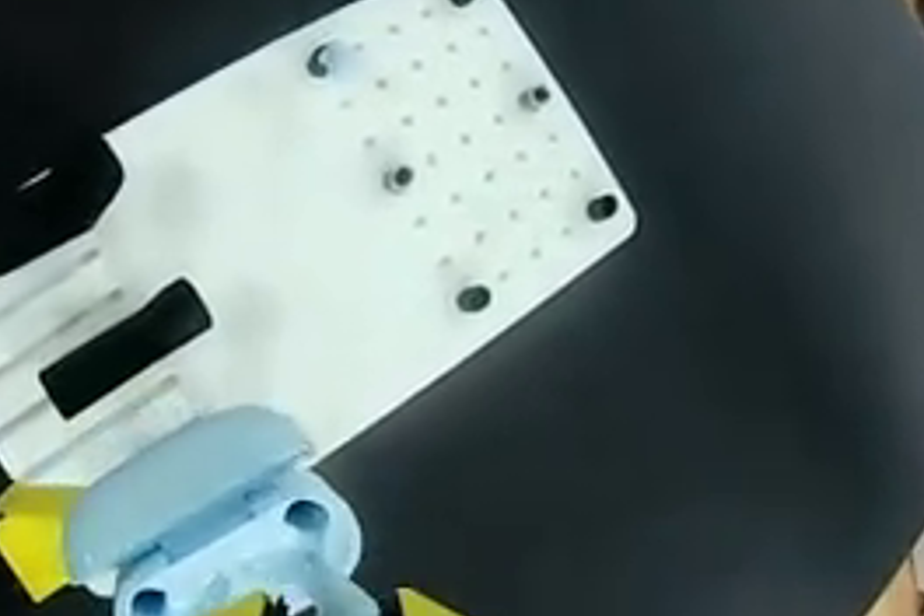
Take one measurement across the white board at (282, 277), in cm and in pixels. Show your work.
Actual size ≈ 15.6 cm
Edges: (176, 98), (369, 423)
Size in the image = √((369 − 176)² + (423 − 98)²) = 378 px
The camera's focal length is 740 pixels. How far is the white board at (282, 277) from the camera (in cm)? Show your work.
Distance = focal length × actual size ÷ size in the image = 740 × 15.6 ÷ 378 = 30.5 cm
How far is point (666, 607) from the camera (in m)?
0.347
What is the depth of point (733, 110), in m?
0.369
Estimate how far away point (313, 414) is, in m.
0.297
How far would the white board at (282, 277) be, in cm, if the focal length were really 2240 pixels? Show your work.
Distance = focal length × actual size ÷ size in the image = 2240 × 15.6 ÷ 378 = 92.4 cm
